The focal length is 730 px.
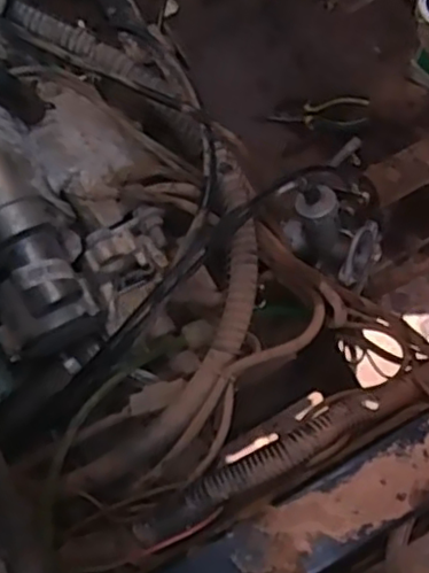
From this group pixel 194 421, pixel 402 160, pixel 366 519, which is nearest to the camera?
pixel 366 519

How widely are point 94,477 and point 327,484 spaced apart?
177 millimetres

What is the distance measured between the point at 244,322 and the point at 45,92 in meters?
0.25

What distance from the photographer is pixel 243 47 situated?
104.4 cm

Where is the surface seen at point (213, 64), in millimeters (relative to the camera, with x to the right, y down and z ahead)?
(1, -316, 1046)

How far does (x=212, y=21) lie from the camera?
1.04 metres

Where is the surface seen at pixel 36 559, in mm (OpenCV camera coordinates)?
(-56, 87, 240)

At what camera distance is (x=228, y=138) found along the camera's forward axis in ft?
1.80

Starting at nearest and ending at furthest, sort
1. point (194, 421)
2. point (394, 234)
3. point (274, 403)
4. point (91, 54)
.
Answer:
point (194, 421) → point (91, 54) → point (274, 403) → point (394, 234)

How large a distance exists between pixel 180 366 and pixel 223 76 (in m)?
0.59

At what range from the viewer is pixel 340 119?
1016mm

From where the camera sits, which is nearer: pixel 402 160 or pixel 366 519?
pixel 366 519

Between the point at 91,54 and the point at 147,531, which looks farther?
the point at 91,54

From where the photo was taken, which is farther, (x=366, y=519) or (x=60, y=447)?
(x=60, y=447)

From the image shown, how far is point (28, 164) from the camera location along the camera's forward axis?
0.53 metres

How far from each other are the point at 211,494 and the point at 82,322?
6.55 inches

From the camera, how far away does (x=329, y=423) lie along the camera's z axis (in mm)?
442

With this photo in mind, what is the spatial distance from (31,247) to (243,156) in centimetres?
16.8

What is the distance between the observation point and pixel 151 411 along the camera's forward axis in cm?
53.6

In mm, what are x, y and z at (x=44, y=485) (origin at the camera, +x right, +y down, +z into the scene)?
(-114, 134, 508)

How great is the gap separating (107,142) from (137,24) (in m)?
0.15

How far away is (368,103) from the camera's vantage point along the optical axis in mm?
1012

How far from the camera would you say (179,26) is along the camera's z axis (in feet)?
3.45
